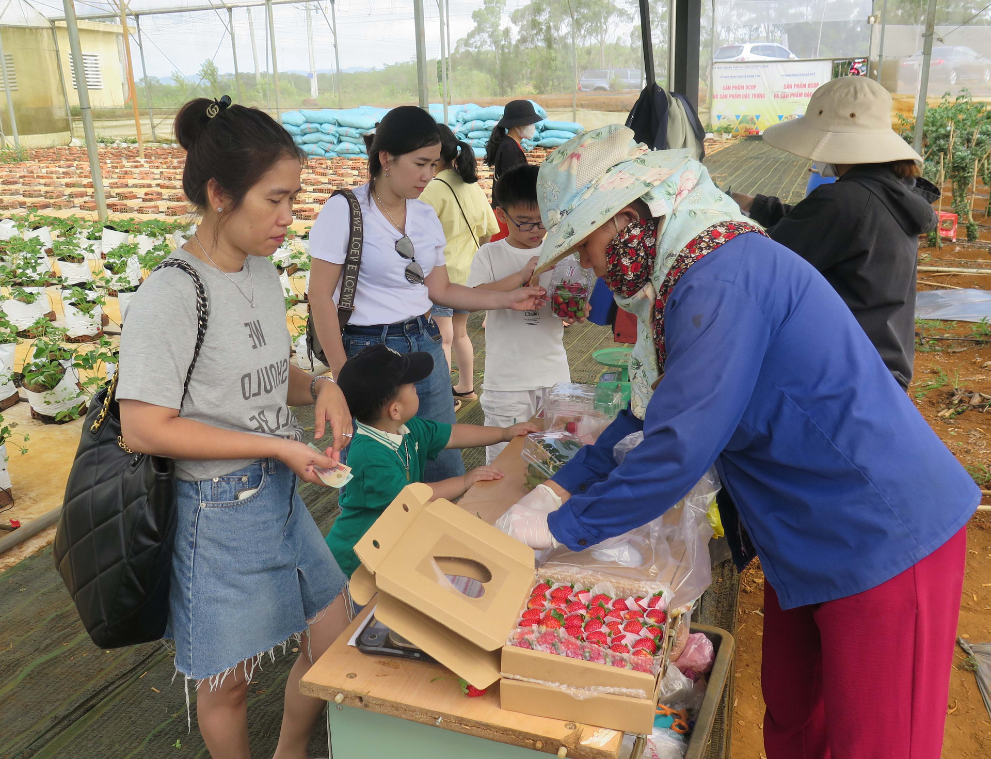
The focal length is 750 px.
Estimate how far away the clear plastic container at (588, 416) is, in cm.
212.7
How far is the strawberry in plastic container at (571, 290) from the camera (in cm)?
241.4
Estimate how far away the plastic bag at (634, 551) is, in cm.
141.4
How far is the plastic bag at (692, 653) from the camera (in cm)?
168.0
